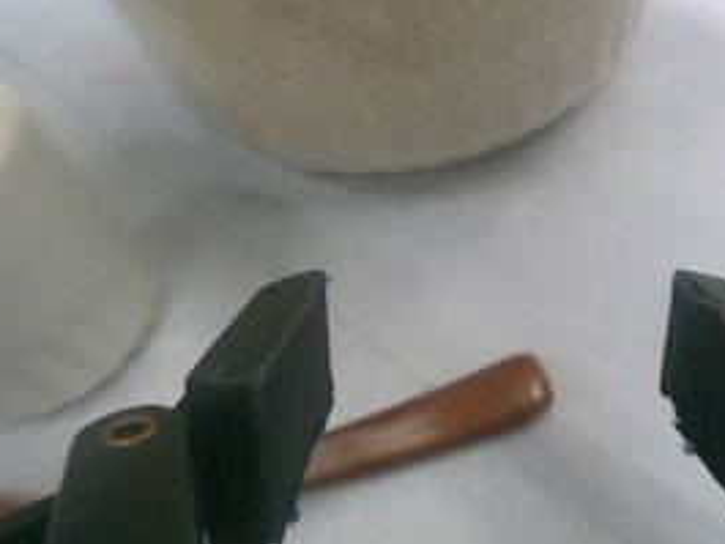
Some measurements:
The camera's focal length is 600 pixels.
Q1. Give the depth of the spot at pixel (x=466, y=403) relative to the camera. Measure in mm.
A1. 141 mm.

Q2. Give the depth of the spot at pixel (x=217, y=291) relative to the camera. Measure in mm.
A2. 187 mm.

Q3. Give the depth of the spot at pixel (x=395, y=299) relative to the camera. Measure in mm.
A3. 170 mm.

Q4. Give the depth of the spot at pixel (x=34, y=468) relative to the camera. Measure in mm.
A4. 166 mm.

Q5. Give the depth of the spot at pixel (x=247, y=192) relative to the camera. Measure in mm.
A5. 210 mm.

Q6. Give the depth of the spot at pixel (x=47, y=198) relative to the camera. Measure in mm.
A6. 142 mm.

